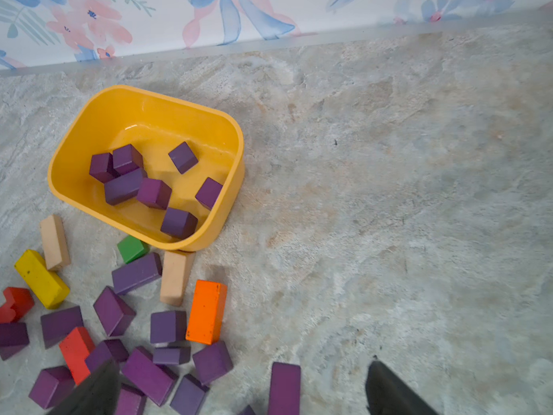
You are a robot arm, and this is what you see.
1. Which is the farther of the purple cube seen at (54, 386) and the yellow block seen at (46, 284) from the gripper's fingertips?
The yellow block
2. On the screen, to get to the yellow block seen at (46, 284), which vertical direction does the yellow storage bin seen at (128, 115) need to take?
Down
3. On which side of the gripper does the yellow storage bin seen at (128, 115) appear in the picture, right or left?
Left
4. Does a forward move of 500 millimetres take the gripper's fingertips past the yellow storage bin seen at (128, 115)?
Yes
